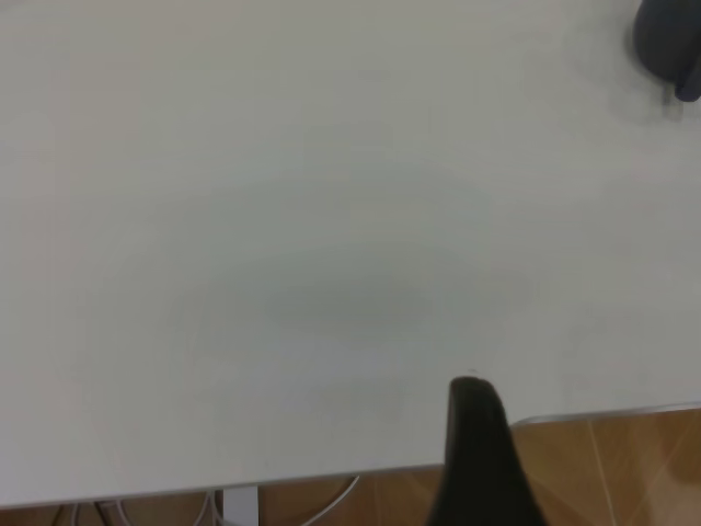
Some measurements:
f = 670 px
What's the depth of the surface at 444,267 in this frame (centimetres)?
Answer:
51.7 centimetres
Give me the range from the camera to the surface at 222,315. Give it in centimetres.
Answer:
50.3 centimetres
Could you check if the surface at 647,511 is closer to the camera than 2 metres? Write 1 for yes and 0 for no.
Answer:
1
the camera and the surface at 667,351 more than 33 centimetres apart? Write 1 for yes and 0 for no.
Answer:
1
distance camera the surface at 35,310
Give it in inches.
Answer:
19.9 inches
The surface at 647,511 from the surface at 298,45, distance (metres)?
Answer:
1.116 metres
